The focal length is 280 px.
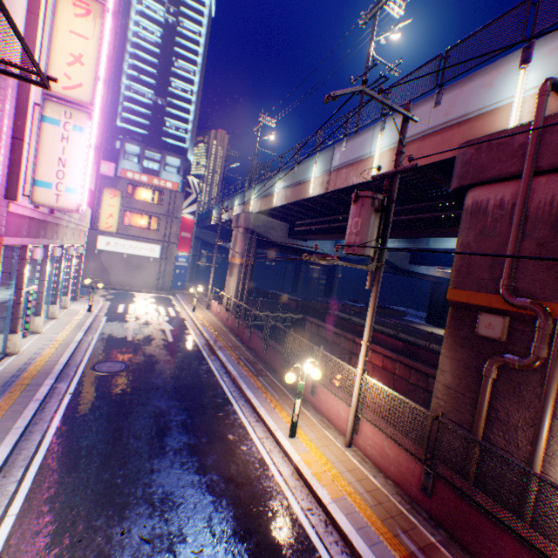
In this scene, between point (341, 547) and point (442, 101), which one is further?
point (442, 101)

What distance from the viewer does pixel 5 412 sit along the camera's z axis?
733 centimetres

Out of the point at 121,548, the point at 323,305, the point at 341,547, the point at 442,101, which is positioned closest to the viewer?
the point at 121,548

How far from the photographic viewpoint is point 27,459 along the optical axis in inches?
245

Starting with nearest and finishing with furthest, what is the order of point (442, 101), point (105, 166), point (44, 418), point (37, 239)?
point (44, 418) < point (442, 101) < point (37, 239) < point (105, 166)

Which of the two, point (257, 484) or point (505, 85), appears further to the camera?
point (505, 85)

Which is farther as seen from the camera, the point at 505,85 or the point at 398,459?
the point at 505,85

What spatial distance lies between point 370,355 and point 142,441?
1802 centimetres

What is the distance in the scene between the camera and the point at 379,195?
284 inches

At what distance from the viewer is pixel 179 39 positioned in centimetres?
5541

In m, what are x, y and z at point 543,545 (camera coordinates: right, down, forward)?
(4.16, 4.19, 4.39)

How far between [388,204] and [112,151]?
199 feet

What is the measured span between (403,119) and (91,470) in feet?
38.5

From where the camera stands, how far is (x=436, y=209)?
1305 centimetres

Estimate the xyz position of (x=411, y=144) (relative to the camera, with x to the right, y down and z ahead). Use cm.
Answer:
(501, -507, 1051)

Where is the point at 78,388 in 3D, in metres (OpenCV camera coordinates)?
(-6.80, 3.70, 9.45)

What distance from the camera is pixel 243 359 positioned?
1417 cm

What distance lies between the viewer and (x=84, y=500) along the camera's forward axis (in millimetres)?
5492

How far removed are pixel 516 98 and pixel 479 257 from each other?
444cm

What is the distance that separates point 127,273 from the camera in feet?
102

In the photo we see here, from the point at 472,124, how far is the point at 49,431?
48.6 ft

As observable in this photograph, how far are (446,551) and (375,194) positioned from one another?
7690mm

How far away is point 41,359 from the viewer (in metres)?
10.6
